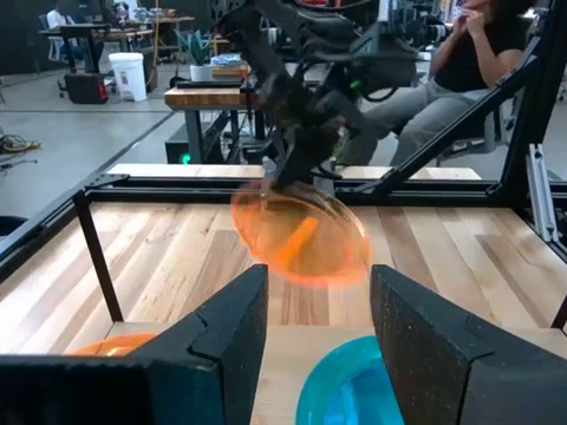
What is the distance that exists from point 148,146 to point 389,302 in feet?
11.542

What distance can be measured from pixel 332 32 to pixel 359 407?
0.434 meters

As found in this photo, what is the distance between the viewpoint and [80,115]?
4.500 meters

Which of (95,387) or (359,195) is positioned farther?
(359,195)

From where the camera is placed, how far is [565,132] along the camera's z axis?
3253 mm

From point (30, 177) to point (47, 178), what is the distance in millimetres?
154

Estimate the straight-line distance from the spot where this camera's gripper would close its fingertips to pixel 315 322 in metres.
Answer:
0.323

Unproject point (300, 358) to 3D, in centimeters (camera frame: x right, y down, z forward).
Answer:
(1.4, 12.0, 31.3)

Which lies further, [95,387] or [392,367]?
[392,367]

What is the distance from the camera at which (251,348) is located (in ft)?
0.253

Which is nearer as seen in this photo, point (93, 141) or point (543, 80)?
point (543, 80)

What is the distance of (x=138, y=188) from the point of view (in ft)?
2.280

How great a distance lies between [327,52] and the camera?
1.588 ft

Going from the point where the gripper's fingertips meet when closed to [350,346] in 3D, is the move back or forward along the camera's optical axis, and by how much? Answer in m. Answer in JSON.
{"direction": "forward", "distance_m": 0.196}

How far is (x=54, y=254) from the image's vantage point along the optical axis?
1.772 feet

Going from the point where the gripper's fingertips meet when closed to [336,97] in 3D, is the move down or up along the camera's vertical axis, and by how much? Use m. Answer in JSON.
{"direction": "up", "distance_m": 0.143}

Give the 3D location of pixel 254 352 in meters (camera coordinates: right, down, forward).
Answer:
(-0.006, 0.030, 0.082)

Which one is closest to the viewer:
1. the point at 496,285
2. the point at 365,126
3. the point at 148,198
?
the point at 365,126

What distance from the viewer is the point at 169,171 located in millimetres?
770

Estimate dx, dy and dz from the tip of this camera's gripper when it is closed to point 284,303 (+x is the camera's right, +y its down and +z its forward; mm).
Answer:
(-11, 86, 334)

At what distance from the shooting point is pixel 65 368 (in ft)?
0.112

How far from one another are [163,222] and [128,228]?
0.177 ft

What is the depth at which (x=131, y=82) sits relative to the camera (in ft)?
15.125

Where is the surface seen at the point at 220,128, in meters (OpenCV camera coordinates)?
(-0.346, -0.463, 2.111)

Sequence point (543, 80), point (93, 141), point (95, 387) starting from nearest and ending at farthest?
point (95, 387), point (543, 80), point (93, 141)

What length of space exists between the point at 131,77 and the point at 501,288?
16.141 feet

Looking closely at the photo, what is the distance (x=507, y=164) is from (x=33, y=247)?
73.6cm
